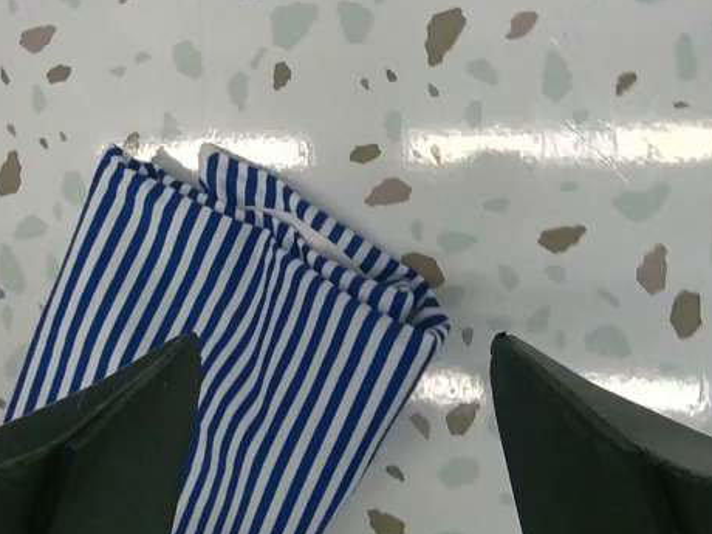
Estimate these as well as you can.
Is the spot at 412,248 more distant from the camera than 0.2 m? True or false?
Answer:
true
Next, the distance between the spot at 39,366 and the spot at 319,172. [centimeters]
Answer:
approx. 17.1 cm
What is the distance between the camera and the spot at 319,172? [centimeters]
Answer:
approx. 27.9 cm
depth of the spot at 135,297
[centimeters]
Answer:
approx. 28.9 cm
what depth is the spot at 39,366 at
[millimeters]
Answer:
approx. 301 mm
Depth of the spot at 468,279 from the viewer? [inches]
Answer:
approx. 10.7 in
